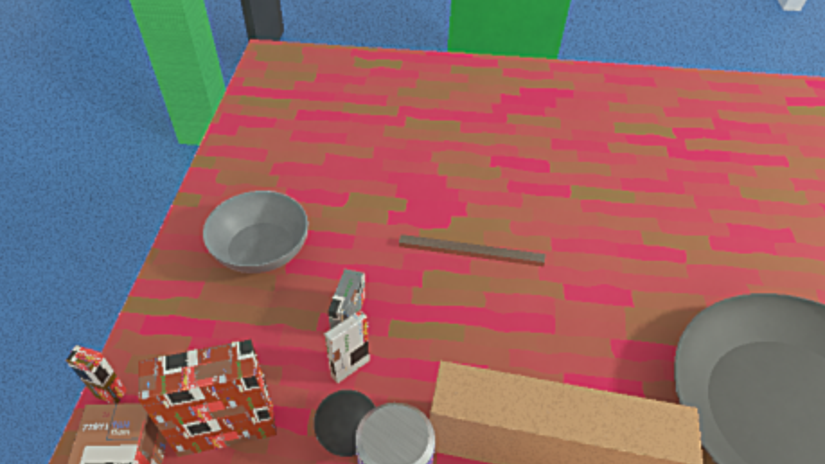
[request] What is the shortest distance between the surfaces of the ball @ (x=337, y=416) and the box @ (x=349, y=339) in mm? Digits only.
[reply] 27
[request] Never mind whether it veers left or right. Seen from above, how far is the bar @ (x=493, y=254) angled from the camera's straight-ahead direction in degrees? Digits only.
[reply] 82
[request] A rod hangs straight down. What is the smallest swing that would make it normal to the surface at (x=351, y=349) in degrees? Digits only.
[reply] 90
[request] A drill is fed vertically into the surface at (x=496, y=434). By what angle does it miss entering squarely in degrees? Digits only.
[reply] 88
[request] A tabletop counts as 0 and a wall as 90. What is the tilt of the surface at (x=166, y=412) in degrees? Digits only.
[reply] 90
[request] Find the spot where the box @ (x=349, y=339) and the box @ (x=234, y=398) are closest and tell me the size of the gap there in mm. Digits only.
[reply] 60
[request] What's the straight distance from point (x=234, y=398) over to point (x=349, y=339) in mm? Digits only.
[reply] 113
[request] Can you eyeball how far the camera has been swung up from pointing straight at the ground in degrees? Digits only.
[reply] 43
